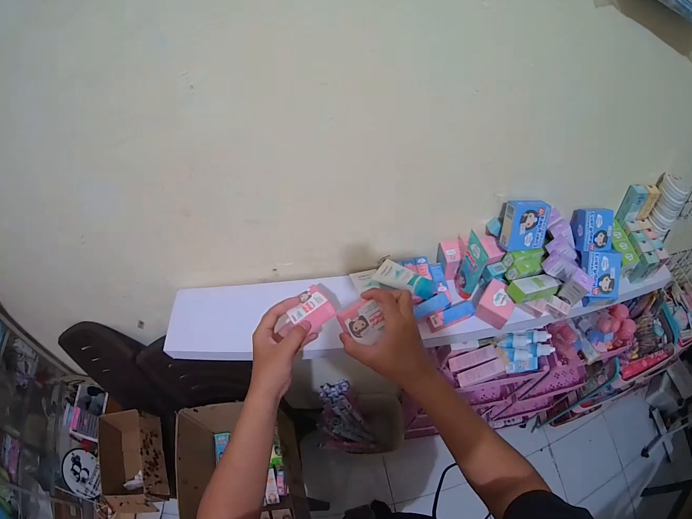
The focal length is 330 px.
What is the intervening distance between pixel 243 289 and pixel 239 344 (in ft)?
0.39

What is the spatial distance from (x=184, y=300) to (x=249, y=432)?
0.35m

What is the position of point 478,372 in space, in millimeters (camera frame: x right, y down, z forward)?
(287, 249, 634)

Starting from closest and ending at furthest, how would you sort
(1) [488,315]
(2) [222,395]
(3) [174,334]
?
1. (1) [488,315]
2. (3) [174,334]
3. (2) [222,395]

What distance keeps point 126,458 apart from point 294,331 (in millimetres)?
1057

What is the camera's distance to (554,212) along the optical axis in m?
0.53

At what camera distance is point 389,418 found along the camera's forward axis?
4.295 feet

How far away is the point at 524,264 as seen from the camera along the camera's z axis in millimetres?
516

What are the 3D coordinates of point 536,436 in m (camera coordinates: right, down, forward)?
(0.919, 0.875, 1.198)

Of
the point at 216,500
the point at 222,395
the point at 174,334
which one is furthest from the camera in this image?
the point at 222,395

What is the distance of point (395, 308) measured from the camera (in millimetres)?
436

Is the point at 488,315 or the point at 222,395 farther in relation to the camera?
the point at 222,395

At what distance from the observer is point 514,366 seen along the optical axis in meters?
0.68

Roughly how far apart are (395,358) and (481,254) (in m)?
0.20

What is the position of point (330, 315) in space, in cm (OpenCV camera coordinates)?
(-2.2, 8.2, 47.1)

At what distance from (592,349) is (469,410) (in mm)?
534

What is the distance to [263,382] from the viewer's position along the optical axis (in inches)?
16.17

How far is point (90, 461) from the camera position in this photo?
0.96 meters

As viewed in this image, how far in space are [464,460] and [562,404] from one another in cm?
121.3

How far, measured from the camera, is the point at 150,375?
0.84 meters

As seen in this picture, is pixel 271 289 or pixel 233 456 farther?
pixel 271 289

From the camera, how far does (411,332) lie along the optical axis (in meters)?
0.43
